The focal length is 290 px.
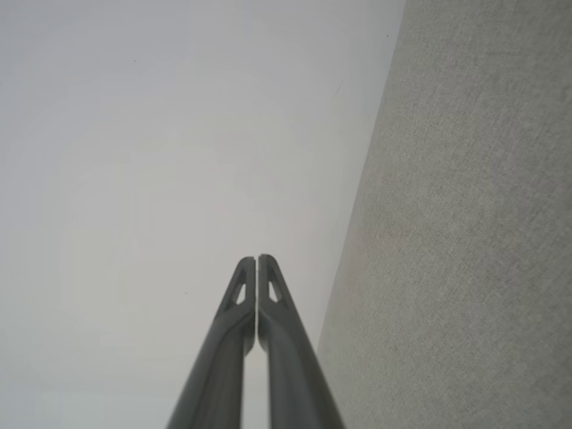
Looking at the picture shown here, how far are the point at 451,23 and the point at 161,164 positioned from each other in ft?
1.479

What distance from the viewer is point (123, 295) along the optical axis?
23.96 inches

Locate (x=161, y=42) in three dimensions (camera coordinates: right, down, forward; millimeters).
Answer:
(-197, -272, 464)

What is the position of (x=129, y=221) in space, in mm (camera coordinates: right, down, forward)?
(-305, 12, 545)

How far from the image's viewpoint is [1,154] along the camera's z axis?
0.462 m

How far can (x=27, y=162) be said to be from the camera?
1.566 ft

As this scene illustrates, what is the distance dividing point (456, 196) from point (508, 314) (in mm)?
79

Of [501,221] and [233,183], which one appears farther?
[233,183]

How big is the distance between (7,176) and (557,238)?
28.12 inches

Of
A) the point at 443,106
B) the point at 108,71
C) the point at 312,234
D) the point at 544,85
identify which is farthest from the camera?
the point at 312,234

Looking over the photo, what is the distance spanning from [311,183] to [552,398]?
49.1 cm

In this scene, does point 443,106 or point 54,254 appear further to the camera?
point 54,254

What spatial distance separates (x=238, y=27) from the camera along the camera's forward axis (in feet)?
1.610

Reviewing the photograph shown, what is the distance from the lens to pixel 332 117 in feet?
1.874

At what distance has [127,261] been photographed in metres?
0.578

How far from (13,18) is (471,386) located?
688 mm

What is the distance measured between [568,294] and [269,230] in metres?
0.498

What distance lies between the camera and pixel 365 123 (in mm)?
584

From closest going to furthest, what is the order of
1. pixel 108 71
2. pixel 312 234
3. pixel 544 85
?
pixel 544 85 < pixel 108 71 < pixel 312 234

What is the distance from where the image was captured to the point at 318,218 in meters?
0.629

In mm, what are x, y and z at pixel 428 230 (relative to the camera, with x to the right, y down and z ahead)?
(108, 12, 237)

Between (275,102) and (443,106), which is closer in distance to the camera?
(443,106)

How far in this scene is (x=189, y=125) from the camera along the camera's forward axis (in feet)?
1.679
